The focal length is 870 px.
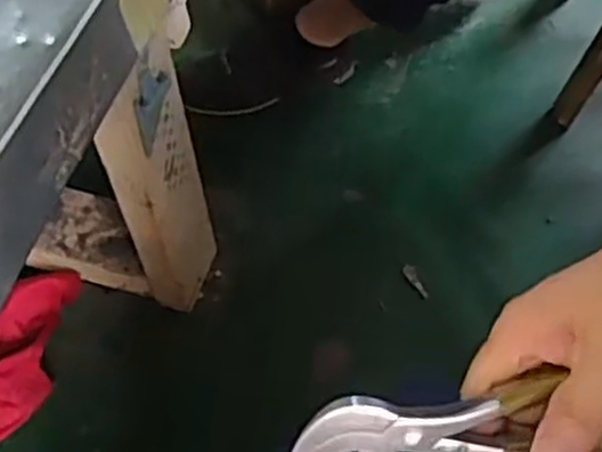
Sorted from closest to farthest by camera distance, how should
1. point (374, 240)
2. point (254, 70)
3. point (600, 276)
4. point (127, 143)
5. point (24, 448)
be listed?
point (600, 276) < point (127, 143) < point (24, 448) < point (374, 240) < point (254, 70)

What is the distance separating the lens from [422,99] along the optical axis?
1287 millimetres

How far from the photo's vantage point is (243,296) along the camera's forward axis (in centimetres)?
111.3

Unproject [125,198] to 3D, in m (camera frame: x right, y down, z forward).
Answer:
(-0.177, -0.028, 0.887)

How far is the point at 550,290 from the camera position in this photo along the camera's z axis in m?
0.368

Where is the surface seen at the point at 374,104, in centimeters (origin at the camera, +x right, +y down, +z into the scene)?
(11.1, -18.3, 130.1)

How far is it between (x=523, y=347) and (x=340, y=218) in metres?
0.814

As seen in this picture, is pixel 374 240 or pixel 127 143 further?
pixel 374 240

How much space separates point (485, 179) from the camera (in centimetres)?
122.8

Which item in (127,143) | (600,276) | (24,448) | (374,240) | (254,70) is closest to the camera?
(600,276)

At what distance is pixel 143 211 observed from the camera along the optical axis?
2.960 feet

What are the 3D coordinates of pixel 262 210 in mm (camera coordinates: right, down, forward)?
(-51, -21, 1169)

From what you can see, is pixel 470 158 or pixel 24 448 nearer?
pixel 24 448

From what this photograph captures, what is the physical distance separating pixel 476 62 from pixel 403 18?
0.878ft

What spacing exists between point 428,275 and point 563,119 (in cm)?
32.8

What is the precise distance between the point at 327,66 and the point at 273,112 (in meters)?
0.112

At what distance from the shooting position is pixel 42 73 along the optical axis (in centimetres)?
41.3

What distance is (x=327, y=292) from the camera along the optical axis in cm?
112.5

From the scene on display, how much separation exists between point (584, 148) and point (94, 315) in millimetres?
719

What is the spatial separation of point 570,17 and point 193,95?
598 mm

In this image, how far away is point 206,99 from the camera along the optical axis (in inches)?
50.37

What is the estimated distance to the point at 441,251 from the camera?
116.0 centimetres

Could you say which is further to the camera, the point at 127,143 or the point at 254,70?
the point at 254,70
